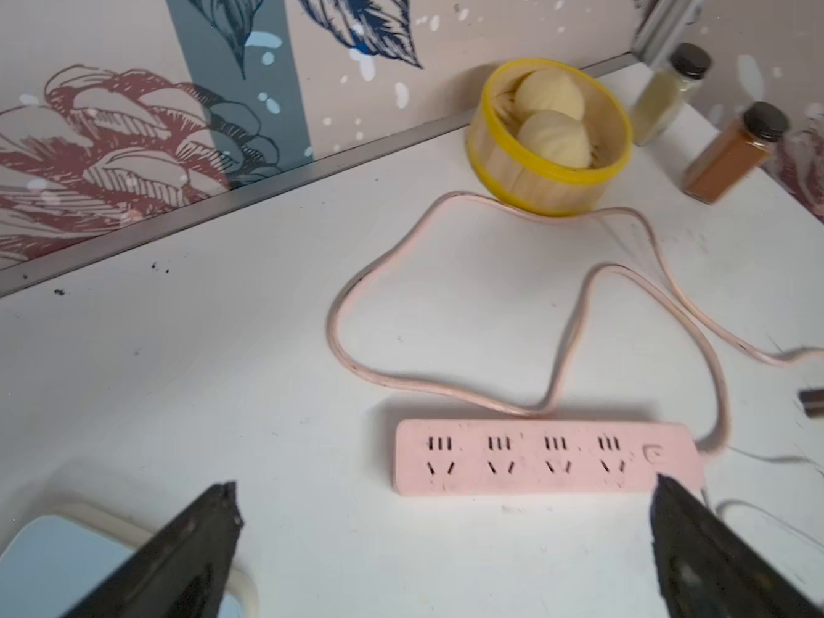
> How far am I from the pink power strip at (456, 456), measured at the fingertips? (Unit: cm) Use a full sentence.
The separation between the fingertips and the pink power strip at (456, 456) measures 19.9 centimeters.
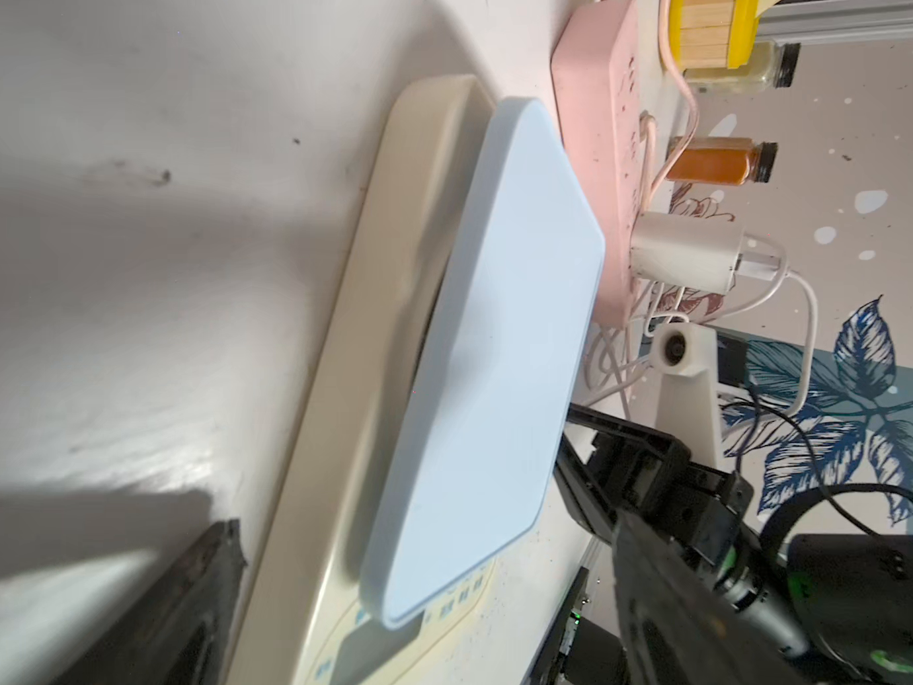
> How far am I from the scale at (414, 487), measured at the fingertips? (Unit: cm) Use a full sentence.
The separation between the fingertips and the scale at (414, 487) measures 1.0 centimeters.
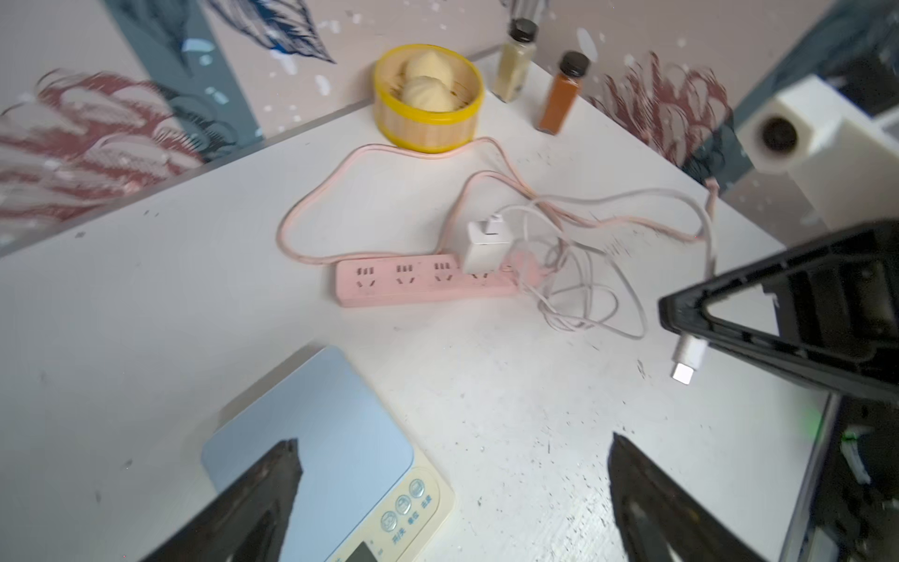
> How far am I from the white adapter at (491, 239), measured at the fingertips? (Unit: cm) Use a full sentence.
The separation between the fingertips and the white adapter at (491, 239) measures 23.6 centimeters.
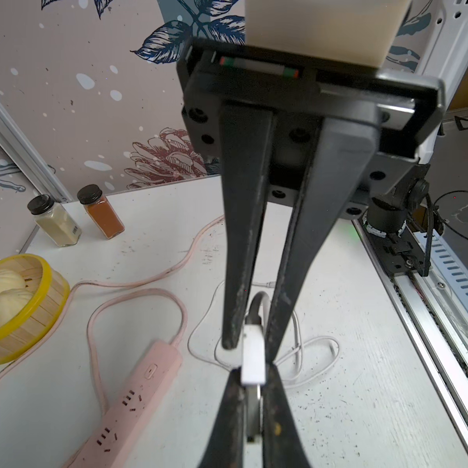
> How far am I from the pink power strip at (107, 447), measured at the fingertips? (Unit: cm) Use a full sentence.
The separation between the fingertips and the pink power strip at (107, 447) measures 32.7 centimeters.
